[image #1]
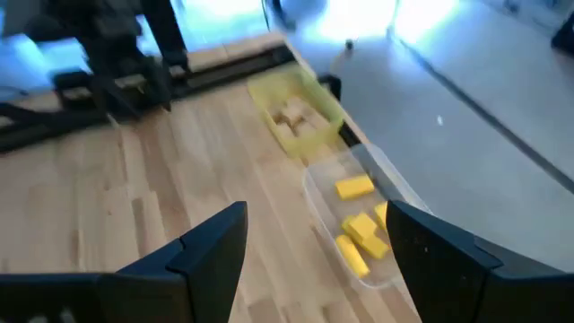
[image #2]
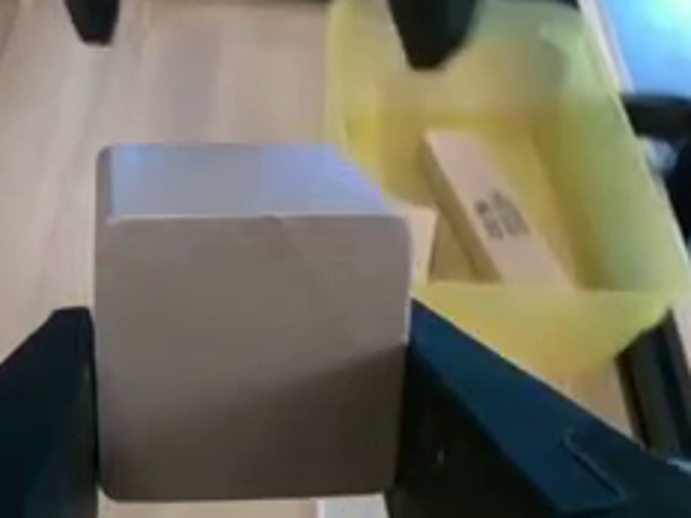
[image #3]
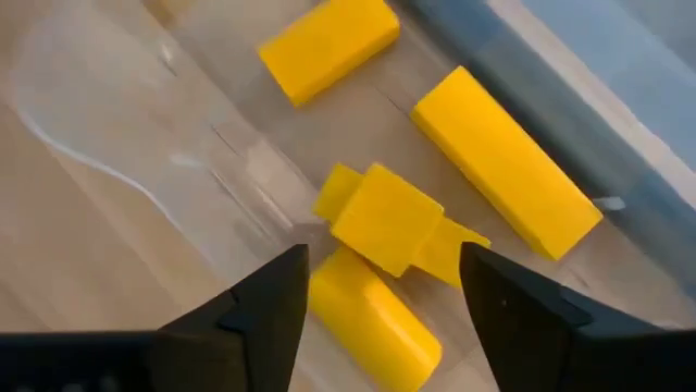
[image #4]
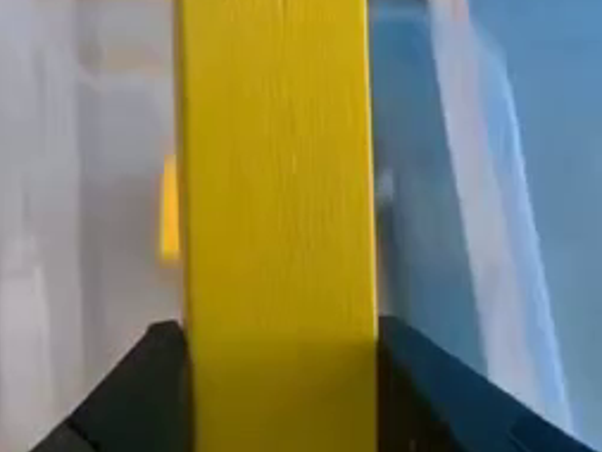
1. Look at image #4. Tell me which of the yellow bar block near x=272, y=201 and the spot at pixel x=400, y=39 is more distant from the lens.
the spot at pixel x=400, y=39
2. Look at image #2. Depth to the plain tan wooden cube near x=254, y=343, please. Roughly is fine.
9 cm
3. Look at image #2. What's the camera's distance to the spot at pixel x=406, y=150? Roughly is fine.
51 cm
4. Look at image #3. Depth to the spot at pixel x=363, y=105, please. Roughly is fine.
18 cm
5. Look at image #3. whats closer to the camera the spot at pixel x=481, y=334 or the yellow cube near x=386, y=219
the spot at pixel x=481, y=334
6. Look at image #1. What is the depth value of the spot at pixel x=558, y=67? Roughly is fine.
207 cm
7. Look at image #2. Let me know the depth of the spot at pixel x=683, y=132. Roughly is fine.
55 cm
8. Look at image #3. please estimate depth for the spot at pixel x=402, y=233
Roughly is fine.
14 cm
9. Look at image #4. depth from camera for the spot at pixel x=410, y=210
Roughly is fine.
25 cm
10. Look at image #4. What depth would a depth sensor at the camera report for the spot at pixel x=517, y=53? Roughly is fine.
84 cm
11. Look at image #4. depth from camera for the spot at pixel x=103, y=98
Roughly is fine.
24 cm
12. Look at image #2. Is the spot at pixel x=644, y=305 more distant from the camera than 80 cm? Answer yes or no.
no
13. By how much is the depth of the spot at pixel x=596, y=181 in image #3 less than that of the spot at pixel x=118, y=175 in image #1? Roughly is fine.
38 cm
